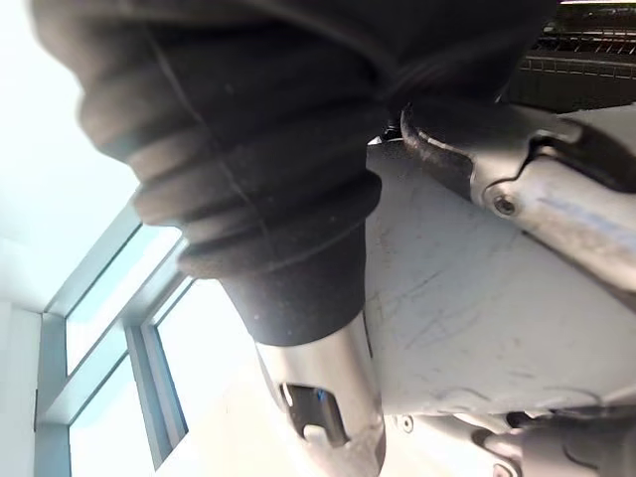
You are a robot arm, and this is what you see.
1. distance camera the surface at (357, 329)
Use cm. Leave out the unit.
7.2
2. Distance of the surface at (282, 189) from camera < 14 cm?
Yes
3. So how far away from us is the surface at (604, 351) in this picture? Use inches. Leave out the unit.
2.9
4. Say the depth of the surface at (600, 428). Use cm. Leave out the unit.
6.9
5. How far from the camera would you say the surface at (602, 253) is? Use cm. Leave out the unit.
6.6
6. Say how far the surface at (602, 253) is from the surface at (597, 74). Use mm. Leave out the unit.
392
